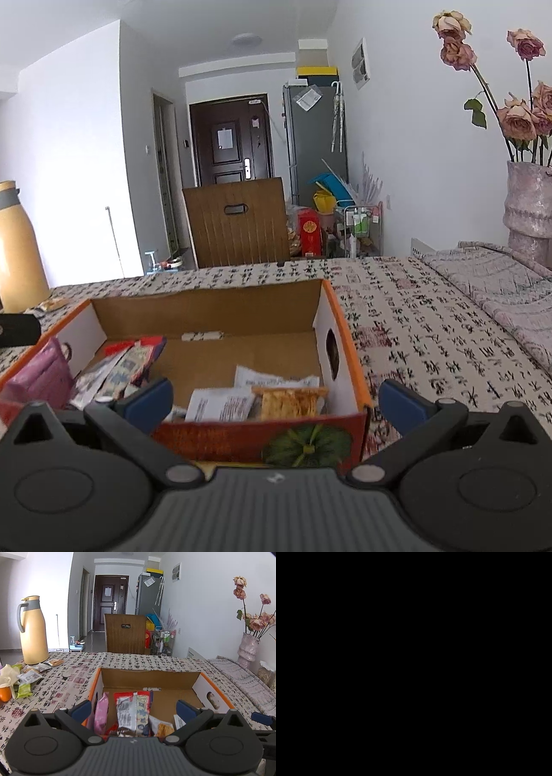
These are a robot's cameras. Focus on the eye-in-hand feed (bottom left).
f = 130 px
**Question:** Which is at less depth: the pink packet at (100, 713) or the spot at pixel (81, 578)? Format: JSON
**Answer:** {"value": "pink packet at (100, 713)"}

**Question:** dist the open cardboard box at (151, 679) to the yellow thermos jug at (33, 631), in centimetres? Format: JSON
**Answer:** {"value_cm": 51.4}

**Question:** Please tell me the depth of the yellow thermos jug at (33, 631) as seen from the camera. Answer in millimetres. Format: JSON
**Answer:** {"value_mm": 418}

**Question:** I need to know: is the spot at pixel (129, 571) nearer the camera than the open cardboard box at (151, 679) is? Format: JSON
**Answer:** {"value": false}

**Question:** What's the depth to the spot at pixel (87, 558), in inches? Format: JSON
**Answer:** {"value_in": 103.1}

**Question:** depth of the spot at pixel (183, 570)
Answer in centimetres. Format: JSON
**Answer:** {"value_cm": 157.6}

